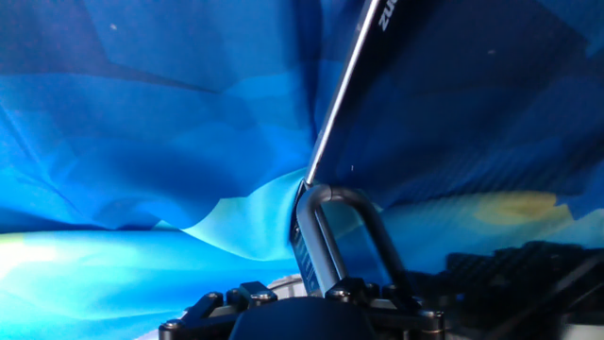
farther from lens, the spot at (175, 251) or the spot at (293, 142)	The spot at (175, 251)
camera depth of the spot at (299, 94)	32.5 centimeters
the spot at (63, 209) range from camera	34.0 centimeters
